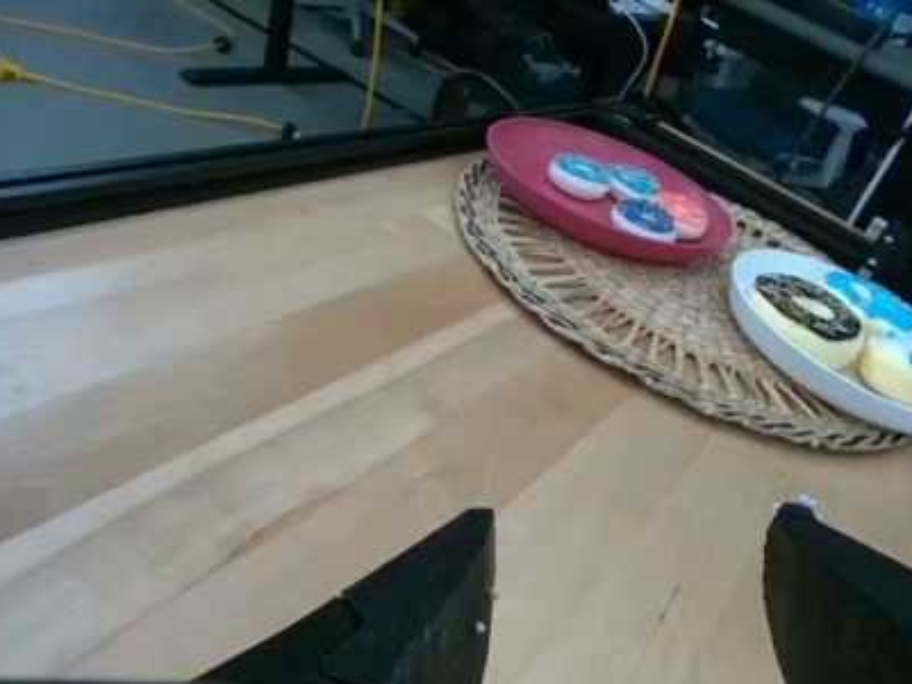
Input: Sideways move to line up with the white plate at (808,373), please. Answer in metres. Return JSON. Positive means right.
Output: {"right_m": 0.148}
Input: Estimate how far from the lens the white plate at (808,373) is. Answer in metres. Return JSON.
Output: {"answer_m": 0.443}
